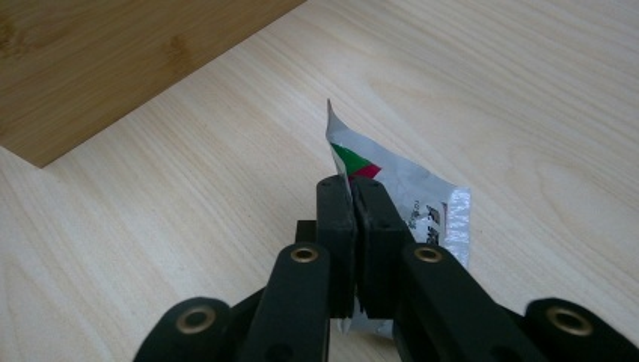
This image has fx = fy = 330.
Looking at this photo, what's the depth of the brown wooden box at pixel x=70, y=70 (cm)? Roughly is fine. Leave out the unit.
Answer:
13
